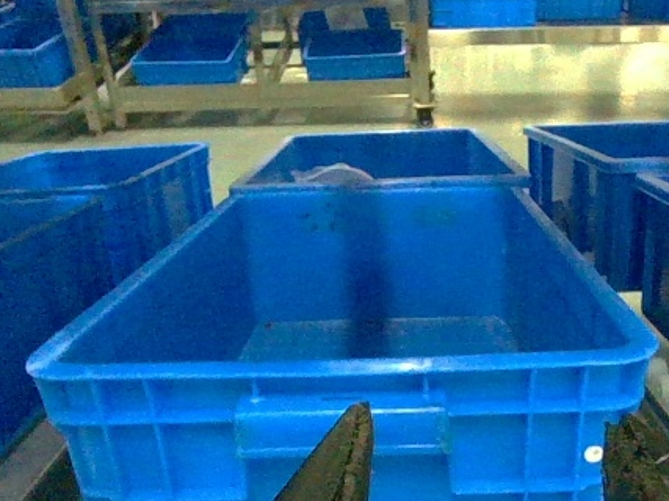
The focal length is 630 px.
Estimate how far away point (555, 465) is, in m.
0.33
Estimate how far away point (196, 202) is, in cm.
106.2
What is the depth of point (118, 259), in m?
0.77
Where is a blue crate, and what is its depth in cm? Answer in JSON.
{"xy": [439, 306], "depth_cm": 74.8}
